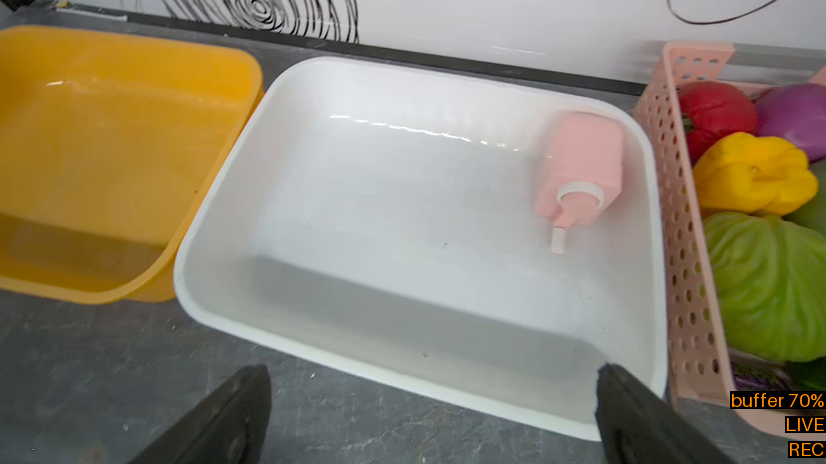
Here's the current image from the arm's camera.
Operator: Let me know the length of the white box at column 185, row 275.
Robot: roughly 35.2 cm
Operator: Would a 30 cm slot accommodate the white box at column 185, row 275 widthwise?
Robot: yes
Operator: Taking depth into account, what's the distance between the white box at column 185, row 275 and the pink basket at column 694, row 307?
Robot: roughly 36.7 cm
